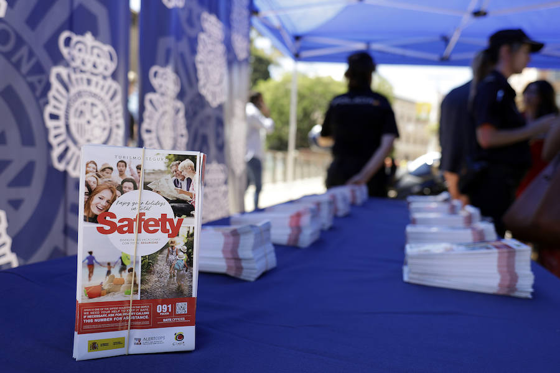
closer: pixel (379,114) or the black cap located at (513,38): the black cap located at (513,38)
range the person in dark uniform located at (503,128) to the black cap located at (513,38): 0.43 m
distance pixel (529,212) to pixel (379,114): 1.27 m
foreground pick, the person in dark uniform located at (503,128) vs pixel (131,280): pixel (131,280)
distance camera to pixel (529,212): 2.28 m
straight-line distance pixel (131,280) to pixel (31,96): 1.27 m
pixel (31,96) camera distance: 2.21 m
